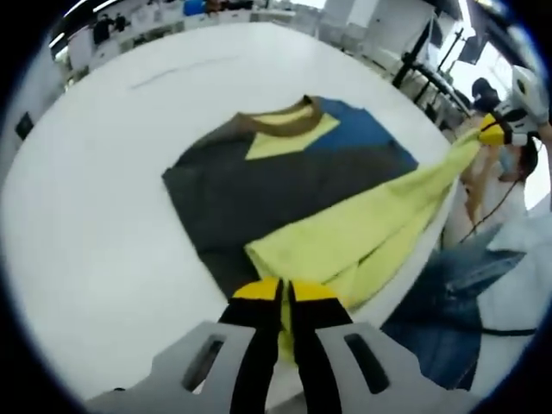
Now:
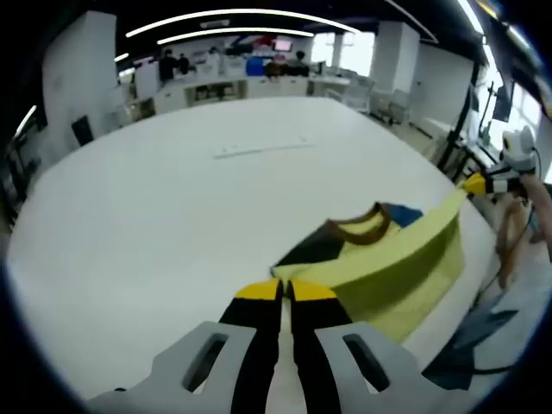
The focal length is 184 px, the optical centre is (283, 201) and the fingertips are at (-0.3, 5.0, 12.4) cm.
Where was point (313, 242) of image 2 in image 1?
[217, 139]
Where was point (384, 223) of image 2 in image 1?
[314, 115]
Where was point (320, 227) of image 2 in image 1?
[228, 121]
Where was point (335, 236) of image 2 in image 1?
[247, 129]
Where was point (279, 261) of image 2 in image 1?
[174, 164]
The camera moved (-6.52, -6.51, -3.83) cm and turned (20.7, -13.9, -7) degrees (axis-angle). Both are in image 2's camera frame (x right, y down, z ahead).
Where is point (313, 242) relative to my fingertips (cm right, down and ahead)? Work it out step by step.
Match in image 1: (217, 139)
Lens distortion: too large to triangulate
Depth ≈ 26.3 cm
Right of the camera ≈ 4.5 cm
Down from the camera ≈ 6.0 cm
Offset = (right, down, depth) - fingertips = (4.5, 6.0, 26.3) - (-0.3, 5.0, 12.4) = (4.8, 1.0, 13.9) cm
Between the fingers? no
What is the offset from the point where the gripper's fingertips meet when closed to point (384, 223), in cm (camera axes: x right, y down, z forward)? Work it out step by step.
Match in image 1: (314, 115)
Lens distortion: too large to triangulate
Depth ≈ 29.7 cm
Right of the camera ≈ 18.4 cm
Down from the camera ≈ 4.0 cm
Offset = (right, down, depth) - fingertips = (18.4, 4.0, 29.7) - (-0.3, 5.0, 12.4) = (18.7, -1.0, 17.3) cm
Between the fingers? no
